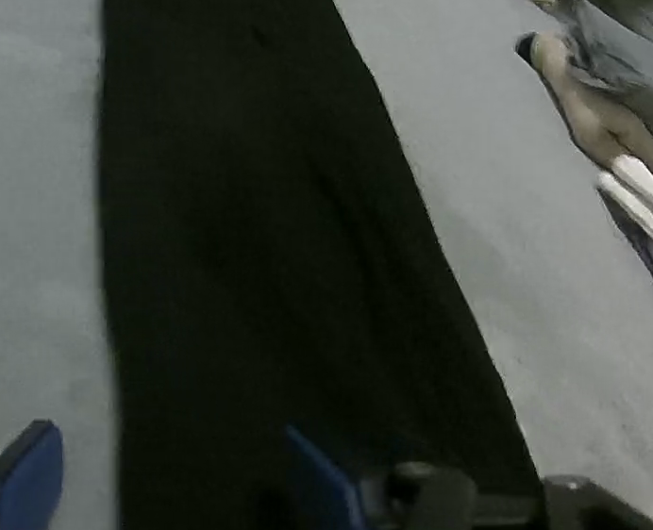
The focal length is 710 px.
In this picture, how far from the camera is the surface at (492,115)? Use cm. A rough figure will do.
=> 51 cm
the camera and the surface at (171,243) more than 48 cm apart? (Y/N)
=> N
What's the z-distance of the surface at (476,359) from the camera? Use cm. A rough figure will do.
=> 28 cm
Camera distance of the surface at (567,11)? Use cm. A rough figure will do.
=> 105 cm
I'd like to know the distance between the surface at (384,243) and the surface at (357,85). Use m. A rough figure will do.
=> 0.13 m
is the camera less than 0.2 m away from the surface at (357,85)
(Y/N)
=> N
